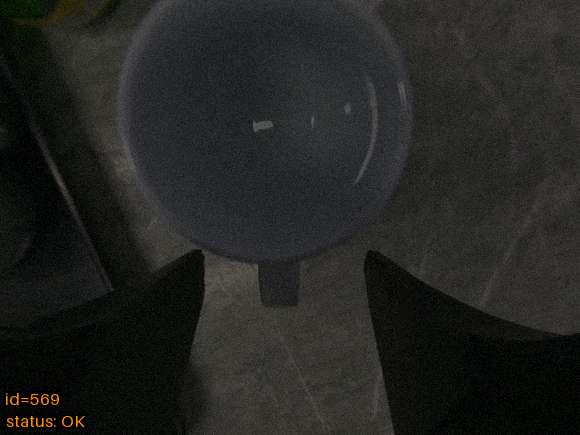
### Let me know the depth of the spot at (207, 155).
13.1 cm

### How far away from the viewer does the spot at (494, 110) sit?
19.1 cm

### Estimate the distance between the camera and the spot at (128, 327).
8.5 cm

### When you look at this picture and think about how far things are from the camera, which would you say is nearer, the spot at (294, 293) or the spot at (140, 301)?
the spot at (140, 301)

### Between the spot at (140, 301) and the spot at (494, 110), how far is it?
19.5 cm

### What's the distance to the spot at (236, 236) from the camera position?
11.4 cm

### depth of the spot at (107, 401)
7.6 cm

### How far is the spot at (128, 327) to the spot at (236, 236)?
4.1 cm

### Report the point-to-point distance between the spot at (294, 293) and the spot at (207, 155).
6.0 cm

